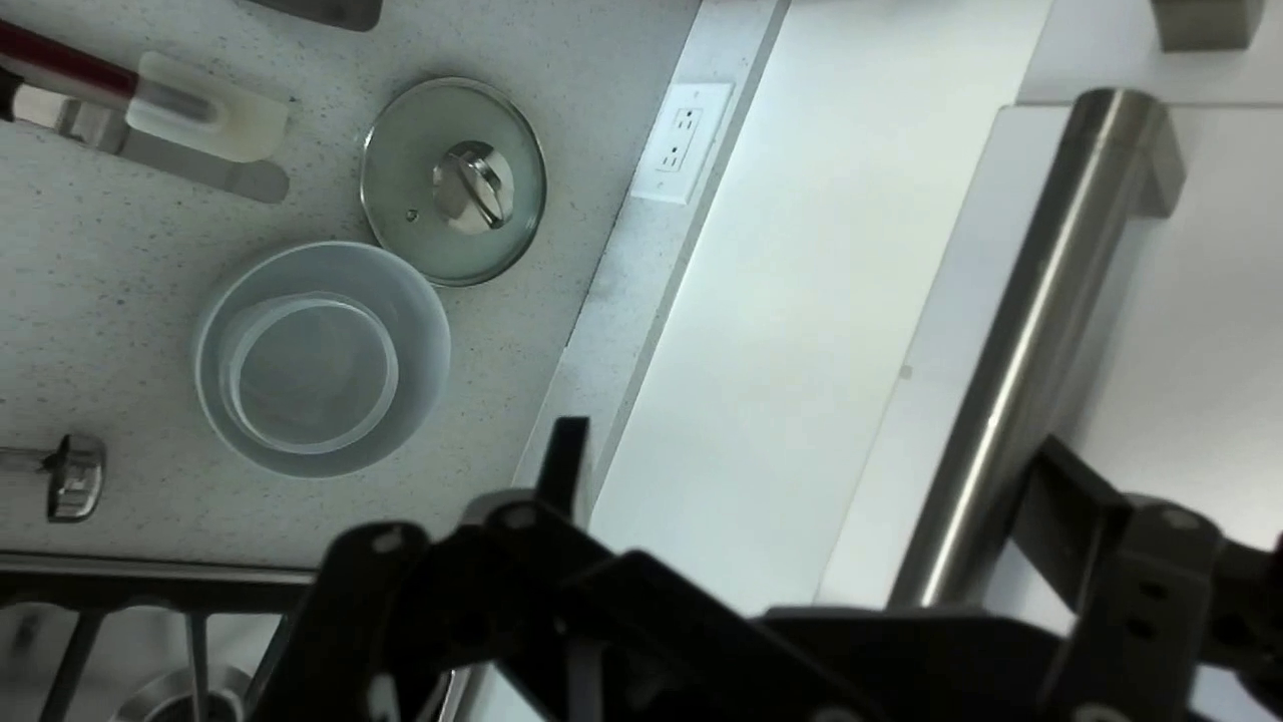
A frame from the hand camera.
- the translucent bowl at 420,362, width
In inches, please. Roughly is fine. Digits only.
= 7
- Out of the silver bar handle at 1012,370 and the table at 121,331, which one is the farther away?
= table
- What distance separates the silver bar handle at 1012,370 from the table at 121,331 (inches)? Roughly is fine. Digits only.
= 22
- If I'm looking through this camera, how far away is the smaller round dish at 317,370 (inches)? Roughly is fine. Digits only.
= 22
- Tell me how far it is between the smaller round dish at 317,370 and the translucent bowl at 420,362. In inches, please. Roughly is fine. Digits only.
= 3
